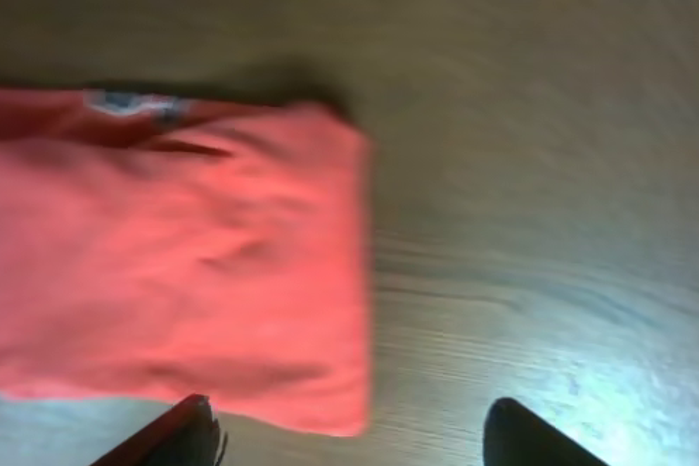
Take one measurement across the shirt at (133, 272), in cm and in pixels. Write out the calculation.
True size ≈ 15.7 cm
Edges: (126, 395), (145, 97)
Size in pixels = √((145 − 126)² + (395 − 97)²) = 299 px
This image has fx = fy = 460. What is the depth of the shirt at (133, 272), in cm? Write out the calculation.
Depth = focal length × true size ÷ size in pixels = 460 × 15.7 ÷ 299 = 24.2 cm
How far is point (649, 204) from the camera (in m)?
0.189
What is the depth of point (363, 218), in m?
0.210
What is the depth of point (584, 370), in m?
0.212
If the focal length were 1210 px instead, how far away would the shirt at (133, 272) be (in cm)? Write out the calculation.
Depth = focal length × true size ÷ size in pixels = 1210 × 15.7 ÷ 299 = 63.5 cm
